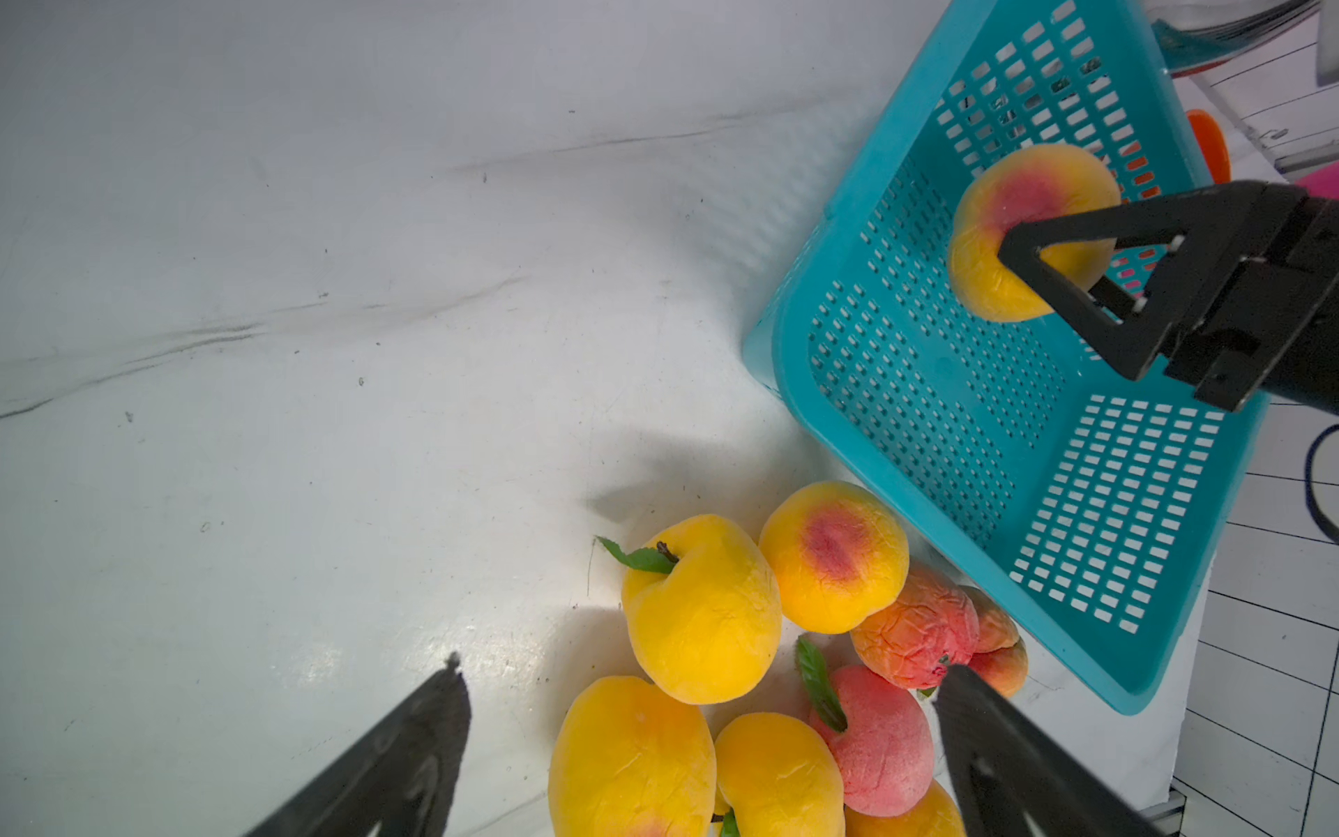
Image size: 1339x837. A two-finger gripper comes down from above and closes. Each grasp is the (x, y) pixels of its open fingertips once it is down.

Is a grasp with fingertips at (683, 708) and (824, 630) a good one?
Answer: No

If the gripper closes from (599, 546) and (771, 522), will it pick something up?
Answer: No

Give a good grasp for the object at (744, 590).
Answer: [[631, 684], [761, 526]]

